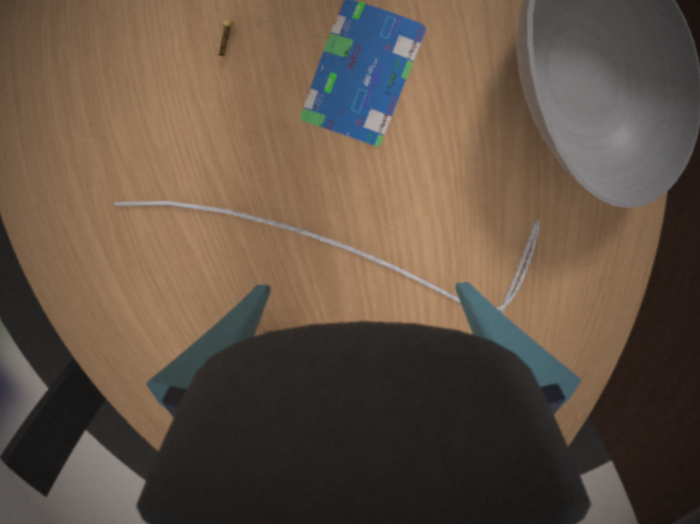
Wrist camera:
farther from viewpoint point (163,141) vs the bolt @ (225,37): point (163,141)
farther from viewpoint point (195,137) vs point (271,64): point (195,137)
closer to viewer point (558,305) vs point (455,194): point (455,194)
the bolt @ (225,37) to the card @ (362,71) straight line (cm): 9.2
